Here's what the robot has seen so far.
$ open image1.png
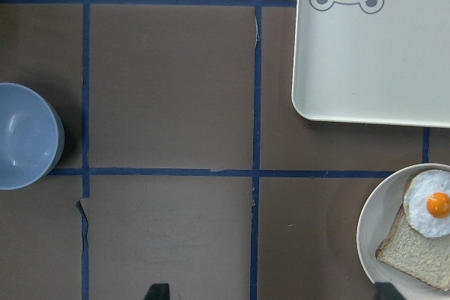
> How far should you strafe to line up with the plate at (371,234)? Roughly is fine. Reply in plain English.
It's 7 inches to the right.
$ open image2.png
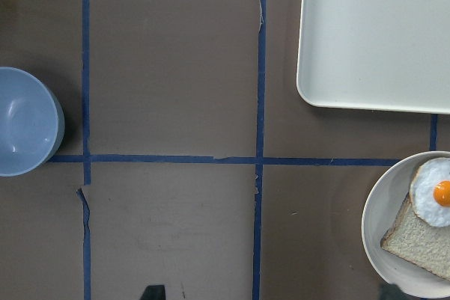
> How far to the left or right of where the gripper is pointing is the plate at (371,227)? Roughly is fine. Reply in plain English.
Looks like 6 inches to the right.
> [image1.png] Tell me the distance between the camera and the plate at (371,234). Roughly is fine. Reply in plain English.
It's 19 inches away.
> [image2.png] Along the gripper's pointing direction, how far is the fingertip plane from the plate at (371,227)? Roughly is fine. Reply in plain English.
Something like 12 inches.
